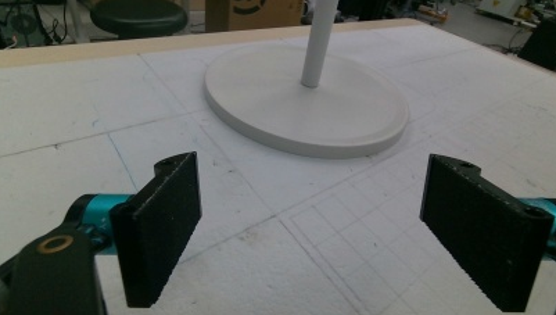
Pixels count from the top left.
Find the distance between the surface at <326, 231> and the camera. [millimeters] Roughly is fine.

187

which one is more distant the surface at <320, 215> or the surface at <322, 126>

surface at <322, 126>

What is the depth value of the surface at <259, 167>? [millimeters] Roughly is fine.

223

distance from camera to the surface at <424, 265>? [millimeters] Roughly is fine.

178

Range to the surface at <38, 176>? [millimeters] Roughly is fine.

186

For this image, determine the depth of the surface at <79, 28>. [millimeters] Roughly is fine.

1520

